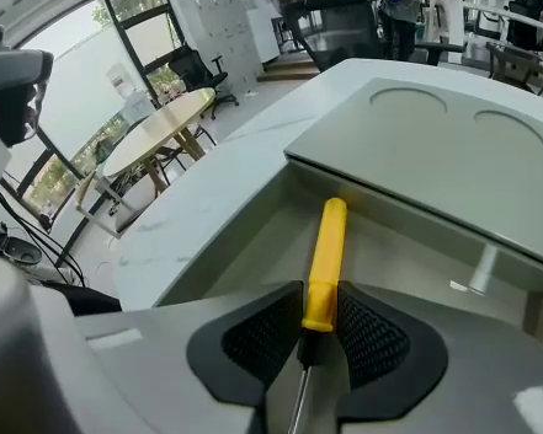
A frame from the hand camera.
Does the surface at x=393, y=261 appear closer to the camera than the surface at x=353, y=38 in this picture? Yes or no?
yes
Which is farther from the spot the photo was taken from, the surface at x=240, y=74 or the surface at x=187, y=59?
the surface at x=240, y=74
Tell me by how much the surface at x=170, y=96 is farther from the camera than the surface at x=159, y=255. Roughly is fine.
around 2.6 m
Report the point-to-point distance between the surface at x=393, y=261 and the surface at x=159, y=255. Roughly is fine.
around 0.2 m
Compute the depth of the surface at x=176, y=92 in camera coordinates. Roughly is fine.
around 2.8 m
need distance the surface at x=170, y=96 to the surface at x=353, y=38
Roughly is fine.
around 3.3 m
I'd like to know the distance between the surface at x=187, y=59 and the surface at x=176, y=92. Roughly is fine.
around 0.7 m
